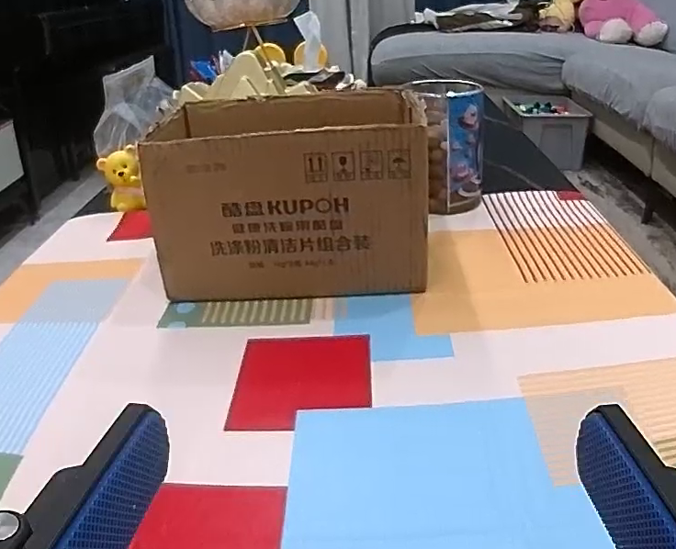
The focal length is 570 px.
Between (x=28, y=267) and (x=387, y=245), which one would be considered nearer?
(x=387, y=245)

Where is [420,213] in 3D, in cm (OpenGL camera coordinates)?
(6.5, 4.9, -44.7)

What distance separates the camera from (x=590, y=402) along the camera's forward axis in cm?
34.6

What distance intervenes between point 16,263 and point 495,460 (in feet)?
5.549

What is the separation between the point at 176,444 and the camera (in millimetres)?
346

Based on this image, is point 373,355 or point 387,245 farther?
point 387,245

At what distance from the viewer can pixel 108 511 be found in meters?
0.085

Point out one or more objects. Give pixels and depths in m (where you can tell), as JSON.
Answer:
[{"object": "bench", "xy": [411, 534], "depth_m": 0.274}, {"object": "clear snack jar", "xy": [455, 143]}]

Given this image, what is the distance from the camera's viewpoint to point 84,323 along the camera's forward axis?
1.590 ft

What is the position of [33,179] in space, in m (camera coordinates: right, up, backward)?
(-1.112, 0.331, -1.828)

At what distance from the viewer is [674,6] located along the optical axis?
6.446 feet

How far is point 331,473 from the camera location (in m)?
0.318

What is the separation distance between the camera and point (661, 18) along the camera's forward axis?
202.1 centimetres

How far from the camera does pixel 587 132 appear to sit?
6.169 feet

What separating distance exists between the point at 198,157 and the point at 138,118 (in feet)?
1.318

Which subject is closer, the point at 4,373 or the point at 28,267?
the point at 4,373

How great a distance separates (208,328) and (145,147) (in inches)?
6.19

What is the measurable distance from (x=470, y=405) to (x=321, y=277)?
0.586 feet
